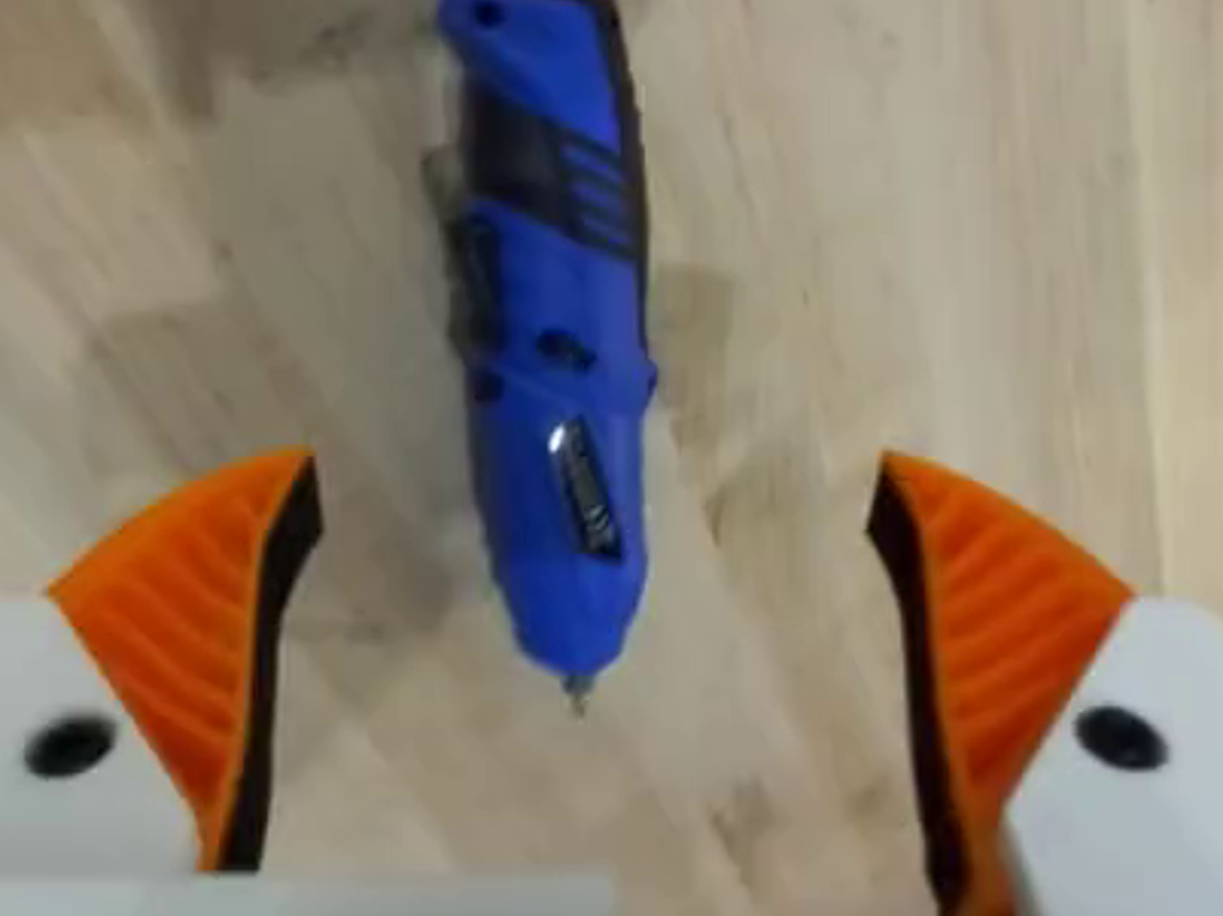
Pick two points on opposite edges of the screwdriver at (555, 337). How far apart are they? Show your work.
True span ≈ 5.1 cm
Opposite edges: (457, 344), (645, 332)
Span in the image = √((645 - 457)² + (344 - 332)²) = 188 px
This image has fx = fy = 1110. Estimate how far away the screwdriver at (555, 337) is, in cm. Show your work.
Depth = focal length × true span / span in the image = 1110 × 5.1 / 188 = 30.1 cm
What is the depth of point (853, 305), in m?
0.370
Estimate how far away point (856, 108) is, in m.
0.335
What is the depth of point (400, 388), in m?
0.325
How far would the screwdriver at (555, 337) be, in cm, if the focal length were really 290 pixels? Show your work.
Depth = focal length × true span / span in the image = 290 × 5.1 / 188 = 7.9 cm
